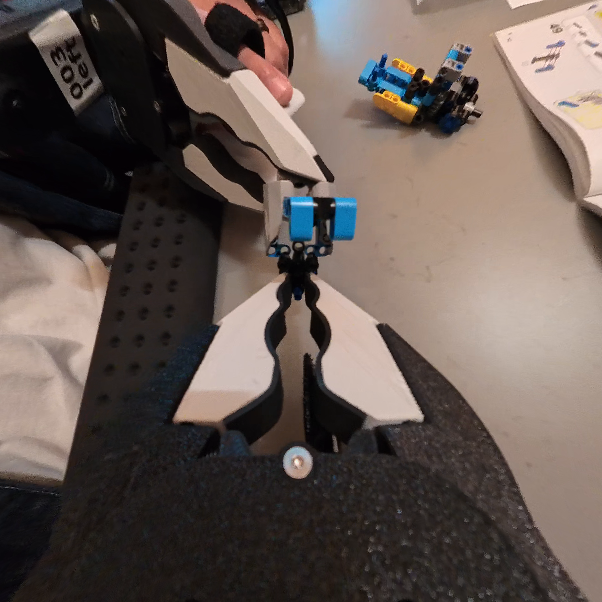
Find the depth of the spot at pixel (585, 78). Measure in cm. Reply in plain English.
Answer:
The distance from the camera to the spot at pixel (585, 78) is 19.5cm.
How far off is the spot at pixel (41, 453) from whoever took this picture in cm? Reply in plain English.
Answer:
Looking through the camera, the spot at pixel (41, 453) is about 18.6cm away.
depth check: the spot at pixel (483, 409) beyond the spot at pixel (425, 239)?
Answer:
no
